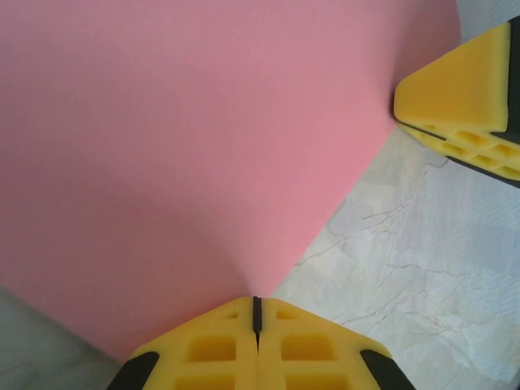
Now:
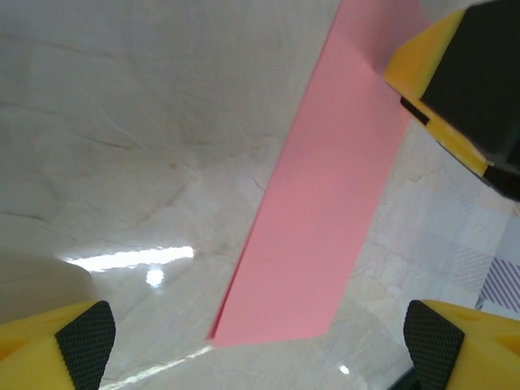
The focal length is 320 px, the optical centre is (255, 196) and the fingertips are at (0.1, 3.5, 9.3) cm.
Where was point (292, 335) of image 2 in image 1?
out of view
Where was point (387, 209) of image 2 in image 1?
[408, 213]
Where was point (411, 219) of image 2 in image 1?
[450, 219]
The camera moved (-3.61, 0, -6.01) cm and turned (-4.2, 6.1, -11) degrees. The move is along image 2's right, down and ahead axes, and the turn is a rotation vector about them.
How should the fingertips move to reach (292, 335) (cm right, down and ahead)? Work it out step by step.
Match in image 1: out of view, so can't triangulate
Depth ≈ 18.0 cm
Right of the camera = (x - centre x) * depth / focal length = (292 - 255) * 18.0 / 320 = 2.1 cm
Down from the camera = (y - centre y) * depth / focal length = (335 - 196) * 18.0 / 320 = 7.8 cm
From the fingertips = (right, down, depth) - fingertips = (2.1, 7.8, 18.0) - (0.1, 3.5, 9.3) = (2.0, 4.3, 8.7) cm
Between the fingers? no
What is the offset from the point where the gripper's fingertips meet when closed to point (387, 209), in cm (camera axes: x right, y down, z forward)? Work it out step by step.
Match in image 1: (408, 213)
Lens distortion: small
With the camera's turn undone = (408, 213) rotated by (4.2, -6.1, 11) degrees = (364, 214)
Shift in x = 364 - 387 = -23 px
Pixels from centre = 364 - 255 = 109 px
Depth = (focal length * move right - pixels from centre * move ahead) / shift = (320 * (-3.61) - 109 * (-6.01)) / (-23) = (-1155.2 - (-655.09)) / (-23) = -500.11 / (-23) = 21.7 cm
Right of the camera = (x - centre x) * depth / focal length = (387 - 255) * 21.7 / 320 = 9.0 cm
Down from the camera = (y - centre y) * depth / focal length = (209 - 196) * 21.7 / 320 = 0.9 cm
From the fingertips = (right, down, depth) - fingertips = (9.0, 0.9, 21.7) - (0.1, 3.5, 9.3) = (8.9, -2.6, 12.4) cm
Between the fingers? no
